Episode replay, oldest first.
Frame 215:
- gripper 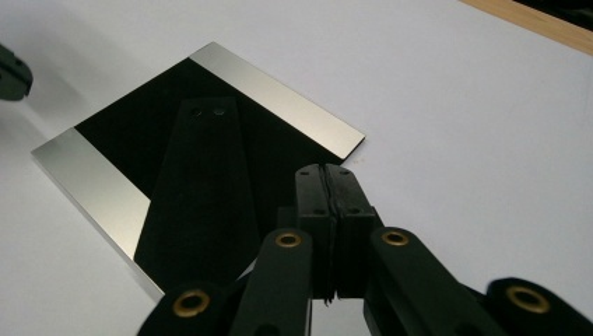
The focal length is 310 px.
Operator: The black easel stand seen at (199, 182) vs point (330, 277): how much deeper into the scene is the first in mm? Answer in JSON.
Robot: {"value_mm": 106}
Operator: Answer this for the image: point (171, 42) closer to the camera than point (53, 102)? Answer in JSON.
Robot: {"value": false}
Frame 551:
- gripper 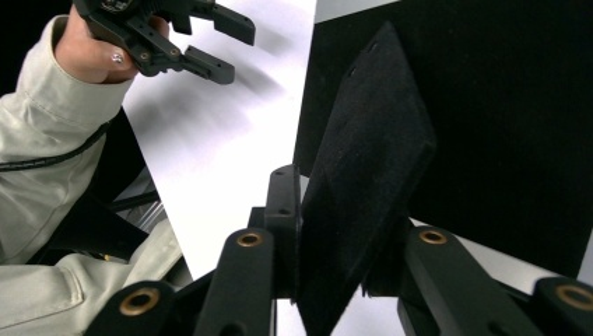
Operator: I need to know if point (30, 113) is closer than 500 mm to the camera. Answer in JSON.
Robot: {"value": true}
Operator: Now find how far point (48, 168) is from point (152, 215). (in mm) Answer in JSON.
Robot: {"value_mm": 1130}
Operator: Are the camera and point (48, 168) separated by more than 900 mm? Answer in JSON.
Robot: {"value": false}
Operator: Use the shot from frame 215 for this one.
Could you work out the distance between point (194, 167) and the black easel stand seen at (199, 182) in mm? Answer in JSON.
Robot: {"value_mm": 12}
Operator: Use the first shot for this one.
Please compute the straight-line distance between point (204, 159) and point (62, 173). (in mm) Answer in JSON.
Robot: {"value_mm": 92}
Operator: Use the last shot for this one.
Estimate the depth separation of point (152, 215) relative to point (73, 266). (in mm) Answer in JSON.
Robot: {"value_mm": 1084}
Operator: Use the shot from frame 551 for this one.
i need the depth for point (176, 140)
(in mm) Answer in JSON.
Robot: {"value_mm": 345}
